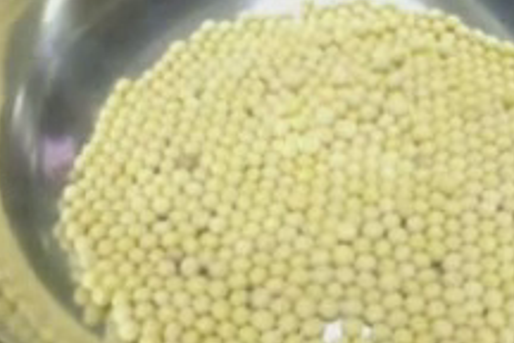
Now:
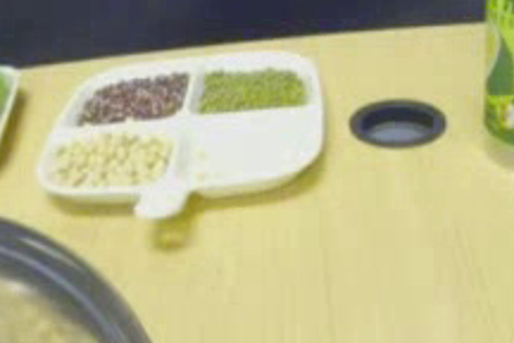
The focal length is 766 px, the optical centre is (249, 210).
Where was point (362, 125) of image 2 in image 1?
out of view
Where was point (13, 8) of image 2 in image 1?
out of view
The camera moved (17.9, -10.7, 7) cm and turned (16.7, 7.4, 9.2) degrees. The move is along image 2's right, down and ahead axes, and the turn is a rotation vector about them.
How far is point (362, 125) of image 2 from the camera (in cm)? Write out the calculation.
Same point in image 1: out of view, so can't triangulate
Depth ≈ 42.5 cm
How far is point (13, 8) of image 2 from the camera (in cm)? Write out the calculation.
Same point in image 1: out of view, so can't triangulate
Depth ≈ 66.1 cm
